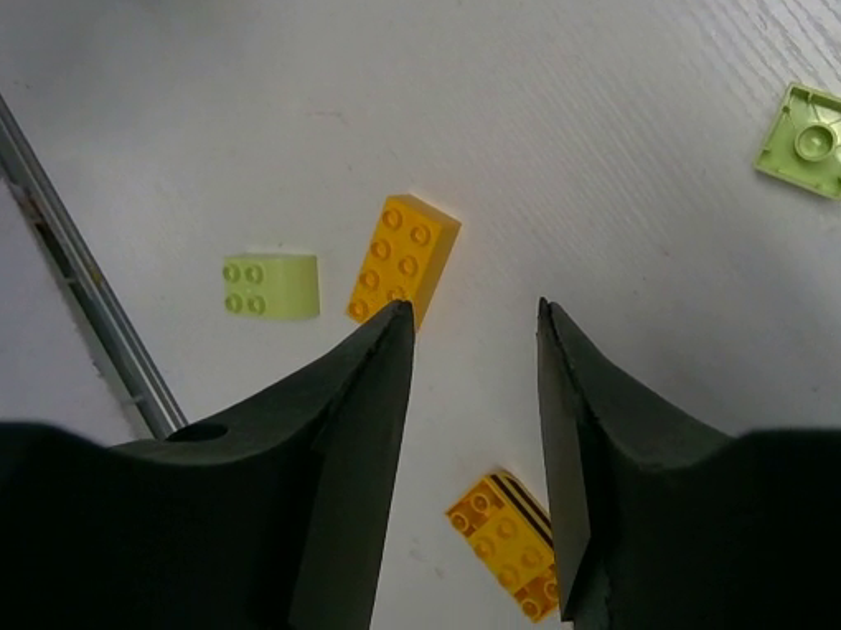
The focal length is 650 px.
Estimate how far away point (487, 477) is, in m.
0.293
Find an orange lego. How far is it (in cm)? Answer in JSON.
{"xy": [414, 235], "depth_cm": 29.0}
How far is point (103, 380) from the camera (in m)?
0.416
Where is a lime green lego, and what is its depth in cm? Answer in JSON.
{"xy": [822, 134], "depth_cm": 22.4}
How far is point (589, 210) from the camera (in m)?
0.276
